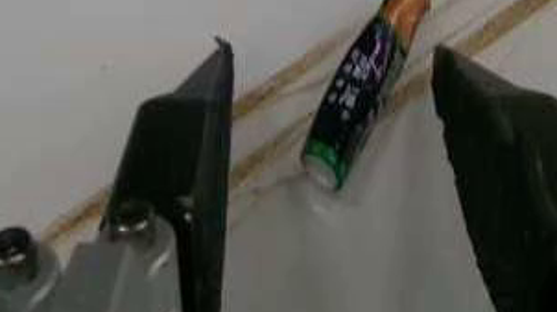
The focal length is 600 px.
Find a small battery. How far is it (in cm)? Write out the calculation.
Pixel: (364, 80)
Edges: (339, 63), (391, 90)
Apparent size = √((391 − 339)² + (90 − 63)²) = 59 px
Physical size ≈ 1.3 cm
Distance from the camera = focal length × physical size ÷ apparent size = 600 × 1.3 ÷ 59 = 13.2 cm
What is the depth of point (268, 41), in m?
0.150
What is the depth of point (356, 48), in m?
0.134
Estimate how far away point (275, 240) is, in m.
0.126
